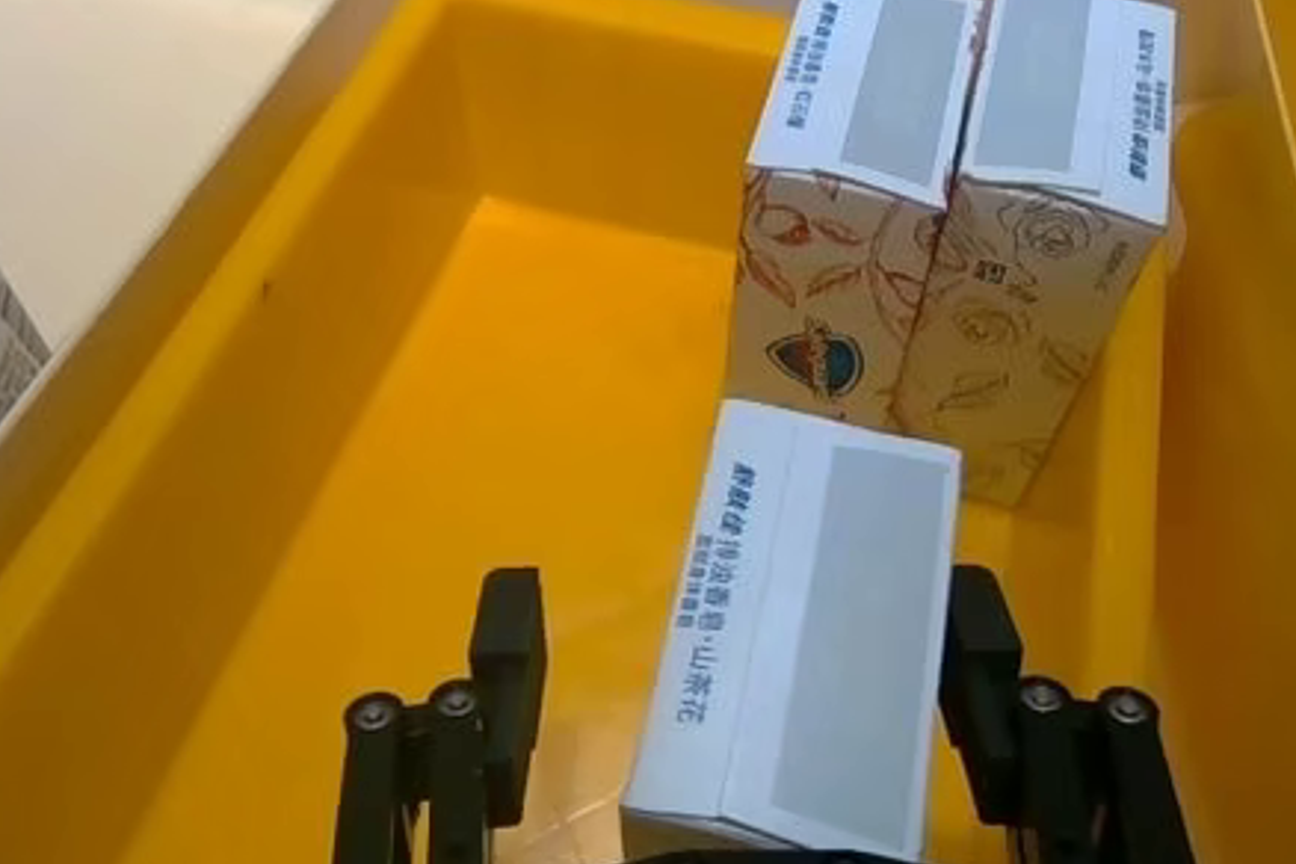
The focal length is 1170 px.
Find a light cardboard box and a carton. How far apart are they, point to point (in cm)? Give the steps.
Light cardboard box: pixel (794, 696), depth ≈ 14.2 cm
Carton: pixel (859, 128), depth ≈ 20.4 cm
Offset in the image plane ≈ 8.5 cm
Depth offset = 20.4 - 14.2 = 6.2 cm
Straight-line distance = √(offset in the image plane² + depth offset²) = √(8.5² + 6.2²) = 10.5 cm
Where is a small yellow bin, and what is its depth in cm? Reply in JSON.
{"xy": [445, 365], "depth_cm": 29.7}
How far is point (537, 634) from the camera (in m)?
0.158
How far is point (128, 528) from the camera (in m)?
0.200
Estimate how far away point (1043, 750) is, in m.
0.141
